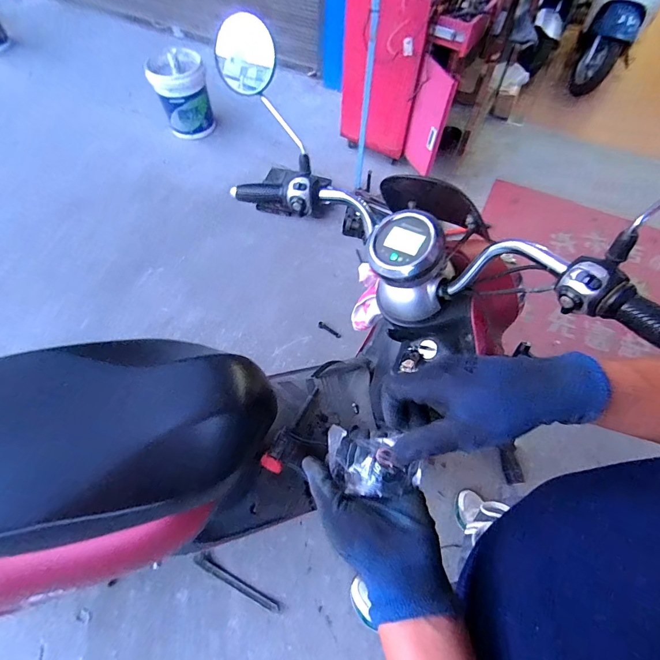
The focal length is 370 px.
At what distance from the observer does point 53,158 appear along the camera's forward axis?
5.376 feet

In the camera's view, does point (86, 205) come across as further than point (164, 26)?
No

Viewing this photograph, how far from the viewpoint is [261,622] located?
982 millimetres

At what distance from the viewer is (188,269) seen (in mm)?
1566

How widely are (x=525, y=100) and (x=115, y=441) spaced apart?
274.1cm

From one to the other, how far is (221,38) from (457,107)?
155.4 cm

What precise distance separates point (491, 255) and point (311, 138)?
5.969ft

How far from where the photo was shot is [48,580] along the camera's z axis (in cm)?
57.6

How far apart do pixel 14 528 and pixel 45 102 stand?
2.118 metres

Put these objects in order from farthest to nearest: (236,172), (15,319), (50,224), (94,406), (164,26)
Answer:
(164,26) > (236,172) > (50,224) > (15,319) > (94,406)

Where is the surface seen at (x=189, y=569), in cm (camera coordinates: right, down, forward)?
(-38.9, 66.5, 101.5)

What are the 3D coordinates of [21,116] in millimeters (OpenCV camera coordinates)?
(-1450, -1005, 1722)

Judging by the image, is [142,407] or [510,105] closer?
[142,407]

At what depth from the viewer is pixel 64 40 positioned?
76.54 inches

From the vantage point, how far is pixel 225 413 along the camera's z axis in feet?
2.126

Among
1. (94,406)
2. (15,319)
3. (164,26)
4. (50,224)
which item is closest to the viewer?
(94,406)

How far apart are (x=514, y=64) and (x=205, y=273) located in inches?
85.51

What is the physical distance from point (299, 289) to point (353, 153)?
0.923m

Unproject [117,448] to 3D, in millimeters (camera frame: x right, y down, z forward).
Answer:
(-334, 186, 575)

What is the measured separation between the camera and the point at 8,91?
1795 millimetres

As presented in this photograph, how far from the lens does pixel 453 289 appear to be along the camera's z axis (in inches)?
22.46

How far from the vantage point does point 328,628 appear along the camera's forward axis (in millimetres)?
994

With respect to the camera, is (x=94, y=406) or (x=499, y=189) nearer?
(x=94, y=406)
